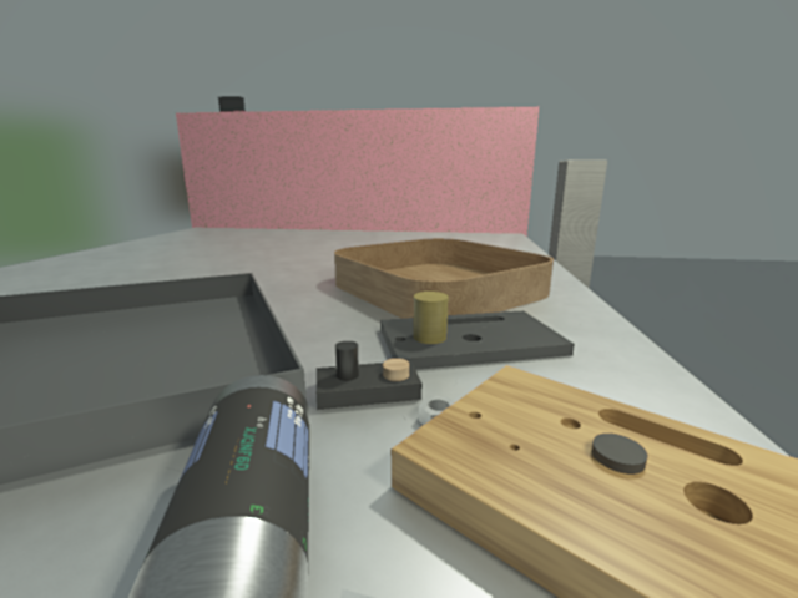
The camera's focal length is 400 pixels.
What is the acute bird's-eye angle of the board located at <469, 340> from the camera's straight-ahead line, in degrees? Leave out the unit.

79

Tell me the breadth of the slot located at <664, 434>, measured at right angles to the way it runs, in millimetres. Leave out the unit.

21

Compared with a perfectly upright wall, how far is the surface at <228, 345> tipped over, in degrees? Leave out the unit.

90

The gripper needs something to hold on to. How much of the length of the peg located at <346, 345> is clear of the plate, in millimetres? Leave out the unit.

28

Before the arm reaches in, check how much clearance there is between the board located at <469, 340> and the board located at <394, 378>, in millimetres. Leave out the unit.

10

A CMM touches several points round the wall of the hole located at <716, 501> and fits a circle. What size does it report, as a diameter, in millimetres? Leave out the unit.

27

